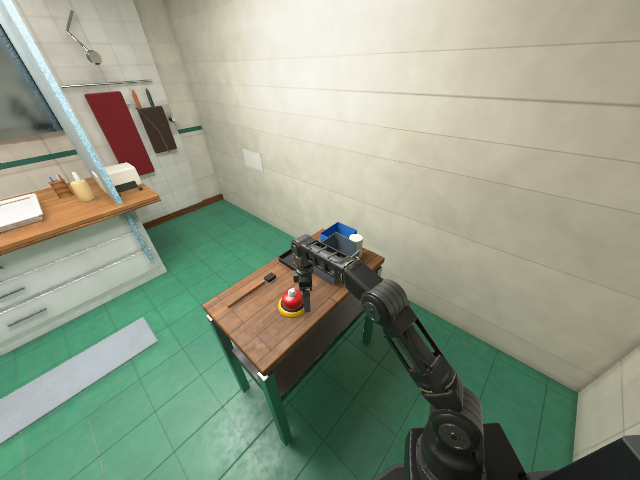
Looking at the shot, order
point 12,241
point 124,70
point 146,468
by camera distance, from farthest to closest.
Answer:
point 124,70
point 12,241
point 146,468

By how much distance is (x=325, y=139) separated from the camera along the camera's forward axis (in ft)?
6.751

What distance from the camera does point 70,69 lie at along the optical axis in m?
2.369

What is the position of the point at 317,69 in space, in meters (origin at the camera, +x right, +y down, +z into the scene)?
(-0.018, -1.243, 1.814)

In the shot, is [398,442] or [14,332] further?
[14,332]

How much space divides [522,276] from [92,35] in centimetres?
414.6

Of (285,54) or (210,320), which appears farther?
(285,54)

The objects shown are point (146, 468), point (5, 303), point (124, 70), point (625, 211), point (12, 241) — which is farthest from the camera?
point (124, 70)

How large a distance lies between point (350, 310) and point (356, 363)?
492 millimetres

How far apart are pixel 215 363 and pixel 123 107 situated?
2837mm

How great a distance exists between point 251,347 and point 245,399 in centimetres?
86.0

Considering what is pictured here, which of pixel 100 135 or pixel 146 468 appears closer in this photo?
pixel 146 468

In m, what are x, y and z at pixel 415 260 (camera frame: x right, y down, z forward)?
(0.766, 0.164, 1.994)

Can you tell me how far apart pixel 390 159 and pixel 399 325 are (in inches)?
56.38

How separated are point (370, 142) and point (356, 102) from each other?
282 mm

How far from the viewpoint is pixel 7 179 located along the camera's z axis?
2358 millimetres

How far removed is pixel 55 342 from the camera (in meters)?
2.009

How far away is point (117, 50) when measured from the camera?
2.550 metres

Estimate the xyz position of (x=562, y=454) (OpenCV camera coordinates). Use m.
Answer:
(1.321, 1.168, 1.355)

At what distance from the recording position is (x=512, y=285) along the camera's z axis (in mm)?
1570

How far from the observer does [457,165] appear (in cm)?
147.2

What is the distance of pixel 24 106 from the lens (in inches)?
87.13

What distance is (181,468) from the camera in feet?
4.455
